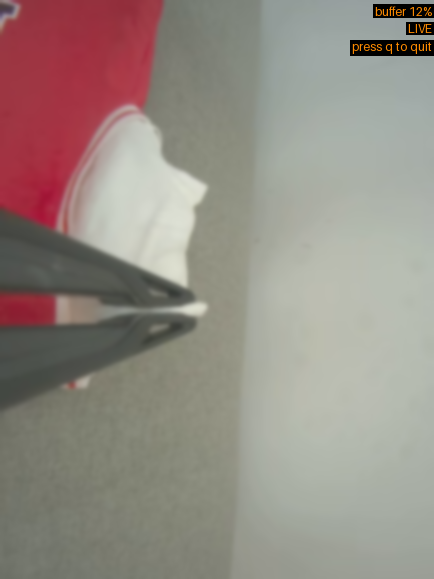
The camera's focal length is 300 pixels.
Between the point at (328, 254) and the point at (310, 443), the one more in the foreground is the point at (310, 443).
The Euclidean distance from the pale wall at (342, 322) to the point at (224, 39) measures 37.4 cm.
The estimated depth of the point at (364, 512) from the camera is 34.2 cm.
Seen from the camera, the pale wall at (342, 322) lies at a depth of 42.2 cm.
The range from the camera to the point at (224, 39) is 35.5 cm.
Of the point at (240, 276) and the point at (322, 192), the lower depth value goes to the point at (240, 276).
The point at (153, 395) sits 21.4 cm from the camera.
